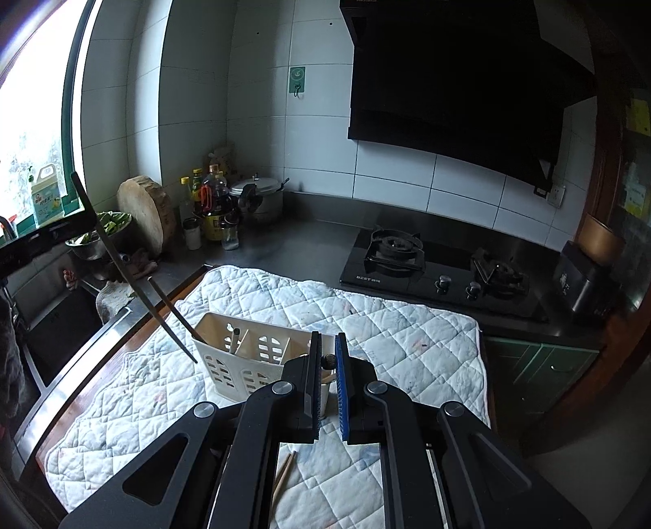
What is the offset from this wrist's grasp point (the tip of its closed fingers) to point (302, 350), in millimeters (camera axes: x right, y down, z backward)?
(-31, 65, -210)

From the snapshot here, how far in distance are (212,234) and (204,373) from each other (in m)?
0.586

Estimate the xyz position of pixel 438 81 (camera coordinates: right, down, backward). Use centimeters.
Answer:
(41.2, -70.5, -62.4)

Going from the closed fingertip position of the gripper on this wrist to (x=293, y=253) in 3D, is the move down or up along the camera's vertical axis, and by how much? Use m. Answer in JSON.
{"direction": "up", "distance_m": 0.116}

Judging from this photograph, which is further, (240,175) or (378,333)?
(240,175)

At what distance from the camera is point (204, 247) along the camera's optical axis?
85.1 centimetres

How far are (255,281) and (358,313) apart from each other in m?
0.284

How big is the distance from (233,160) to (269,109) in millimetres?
318

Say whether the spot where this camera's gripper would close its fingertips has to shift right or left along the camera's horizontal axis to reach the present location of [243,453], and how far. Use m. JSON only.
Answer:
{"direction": "left", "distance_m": 0.020}

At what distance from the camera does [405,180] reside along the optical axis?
0.953 metres

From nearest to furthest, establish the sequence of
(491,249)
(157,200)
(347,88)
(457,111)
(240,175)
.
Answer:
1. (157,200)
2. (457,111)
3. (347,88)
4. (491,249)
5. (240,175)

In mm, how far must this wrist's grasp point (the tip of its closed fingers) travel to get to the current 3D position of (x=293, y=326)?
411

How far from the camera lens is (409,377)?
1.391ft

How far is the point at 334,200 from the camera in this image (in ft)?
3.485

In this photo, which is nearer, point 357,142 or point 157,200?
point 157,200

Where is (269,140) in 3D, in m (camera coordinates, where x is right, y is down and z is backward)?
(-0.251, -0.627, -1.008)

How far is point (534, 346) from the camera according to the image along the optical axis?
56.6 centimetres

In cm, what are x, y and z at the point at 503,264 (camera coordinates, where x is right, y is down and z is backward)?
(67.9, -4.9, -77.3)

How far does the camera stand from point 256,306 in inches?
22.69

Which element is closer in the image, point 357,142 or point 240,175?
point 357,142

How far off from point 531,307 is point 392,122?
839mm

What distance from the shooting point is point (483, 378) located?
1.312ft

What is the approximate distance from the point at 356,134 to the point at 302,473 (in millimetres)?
1022

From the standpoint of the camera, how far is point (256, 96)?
2.969ft

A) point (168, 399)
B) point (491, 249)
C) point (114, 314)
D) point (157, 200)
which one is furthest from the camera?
point (491, 249)

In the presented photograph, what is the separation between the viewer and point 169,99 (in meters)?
0.626

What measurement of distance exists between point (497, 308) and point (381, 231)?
0.503 metres
